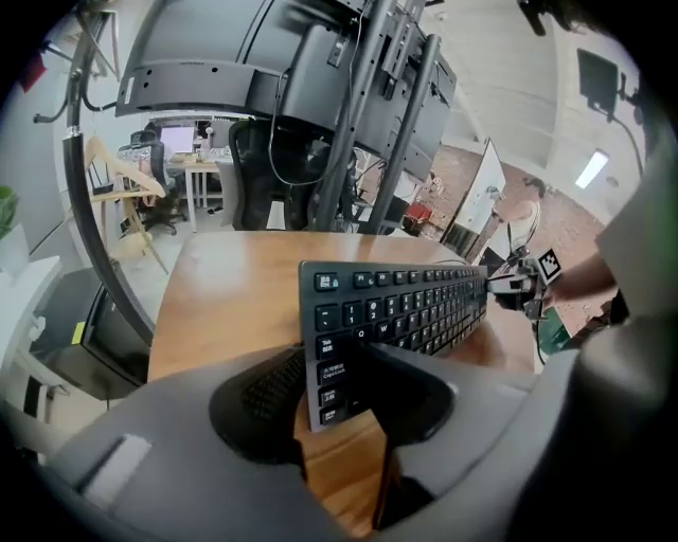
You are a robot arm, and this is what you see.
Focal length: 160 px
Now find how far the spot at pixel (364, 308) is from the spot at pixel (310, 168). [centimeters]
The estimated distance from the spot at pixel (364, 308) to the spot at pixel (310, 168) is 84.6 centimeters.
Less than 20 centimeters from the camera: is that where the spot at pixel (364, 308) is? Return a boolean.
True
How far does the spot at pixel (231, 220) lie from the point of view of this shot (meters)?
The camera is separated from the spot at pixel (231, 220) by 0.814 meters.
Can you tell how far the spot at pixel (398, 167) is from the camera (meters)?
The range from the camera to the spot at pixel (398, 167) is 0.426 meters.
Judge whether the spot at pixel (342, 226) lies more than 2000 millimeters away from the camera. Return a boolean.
False
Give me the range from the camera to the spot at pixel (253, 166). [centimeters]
Seen from the camera, the spot at pixel (253, 166) lies at a depth of 63.7 centimeters.
